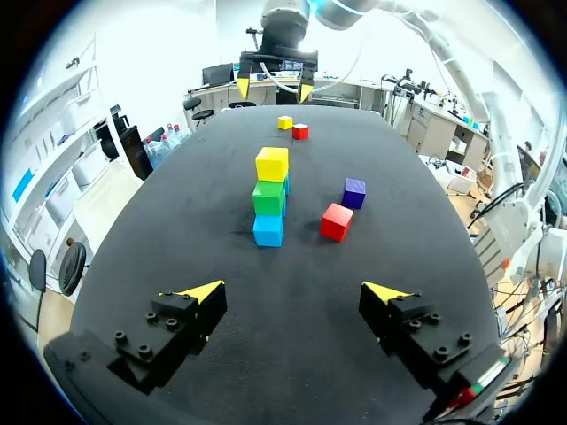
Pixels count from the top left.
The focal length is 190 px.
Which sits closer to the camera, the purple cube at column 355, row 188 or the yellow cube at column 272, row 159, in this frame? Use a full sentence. Comparing the purple cube at column 355, row 188 and the yellow cube at column 272, row 159, the smaller distance from the camera belongs to the yellow cube.
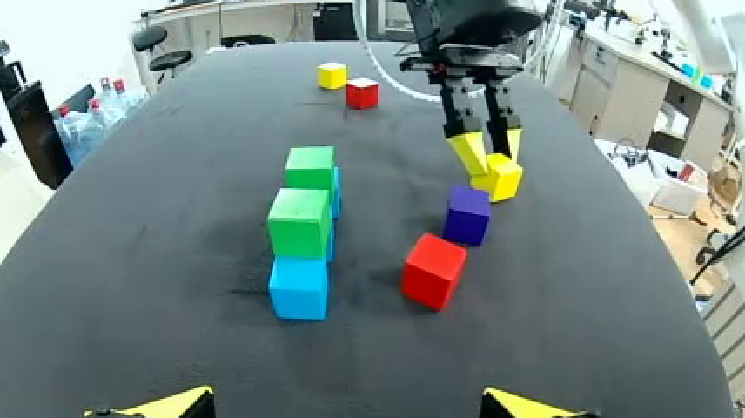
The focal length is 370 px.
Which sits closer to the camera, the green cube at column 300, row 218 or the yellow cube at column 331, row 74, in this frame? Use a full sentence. Comparing the green cube at column 300, row 218 and the yellow cube at column 331, row 74, the smaller distance from the camera belongs to the green cube.
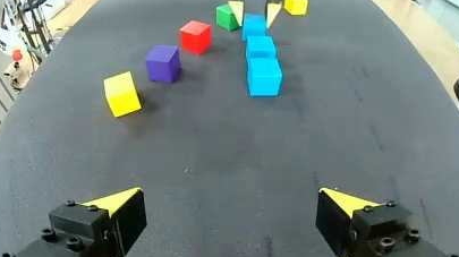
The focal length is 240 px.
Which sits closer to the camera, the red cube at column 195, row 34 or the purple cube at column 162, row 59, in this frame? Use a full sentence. Comparing the red cube at column 195, row 34 and the purple cube at column 162, row 59, the smaller distance from the camera belongs to the purple cube.
